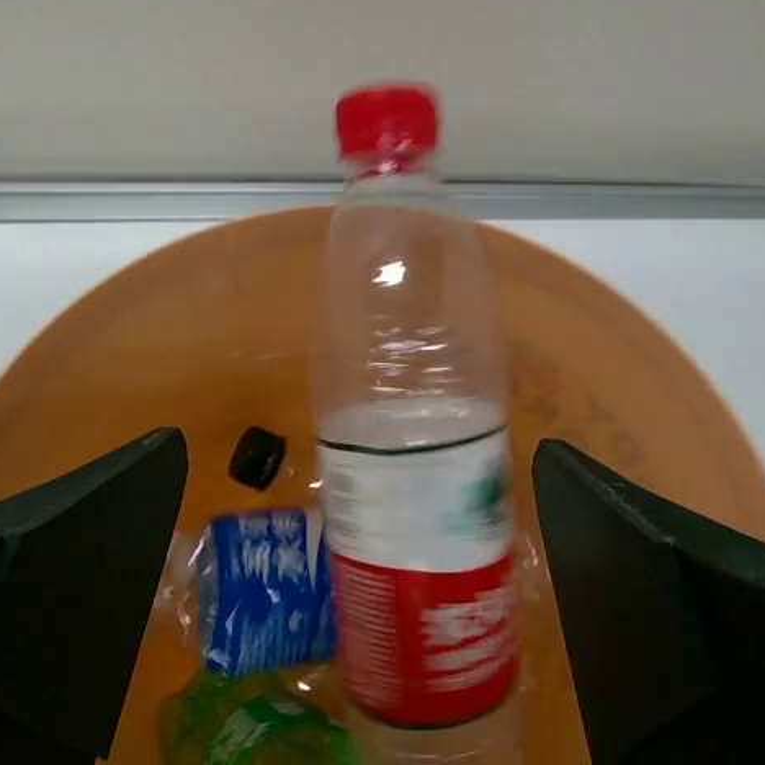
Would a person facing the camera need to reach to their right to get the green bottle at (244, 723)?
yes

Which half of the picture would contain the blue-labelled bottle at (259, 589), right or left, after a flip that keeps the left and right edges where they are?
left

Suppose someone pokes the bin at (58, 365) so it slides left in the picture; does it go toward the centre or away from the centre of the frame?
away from the centre

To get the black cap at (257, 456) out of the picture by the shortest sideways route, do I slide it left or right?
left

